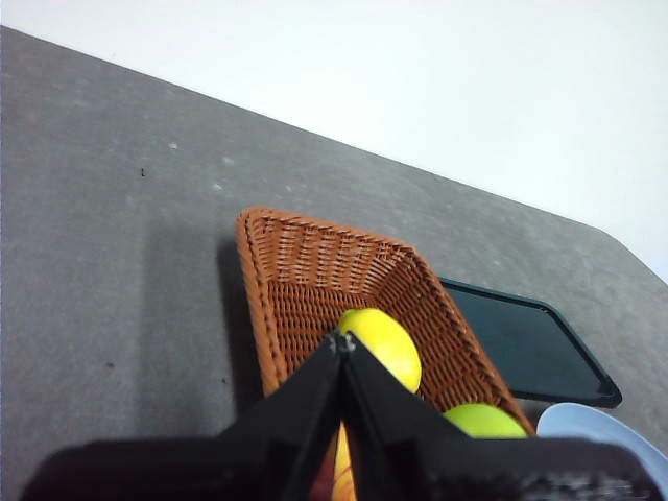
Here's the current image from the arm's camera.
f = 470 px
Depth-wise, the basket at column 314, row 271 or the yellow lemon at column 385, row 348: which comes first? Of the basket at column 314, row 271 and the yellow lemon at column 385, row 348, the one in front from the camera's view is the yellow lemon.
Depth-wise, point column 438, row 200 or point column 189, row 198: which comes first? Of point column 438, row 200 and point column 189, row 198, the one in front from the camera's view is point column 189, row 198.
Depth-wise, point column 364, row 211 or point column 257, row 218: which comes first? Of point column 364, row 211 and point column 257, row 218, the one in front from the camera's view is point column 257, row 218.
